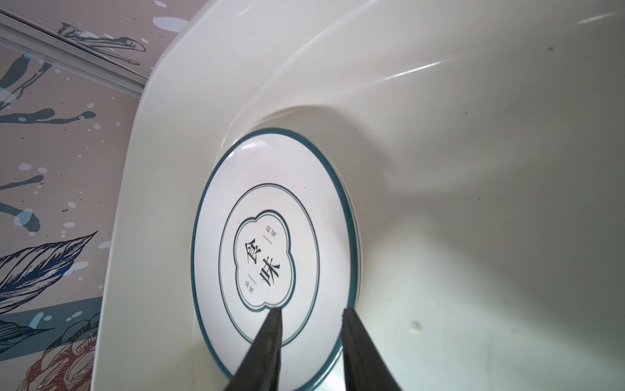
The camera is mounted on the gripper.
Measured from the fingertips, the plate at pixel [274, 251] is 8 centimeters away.
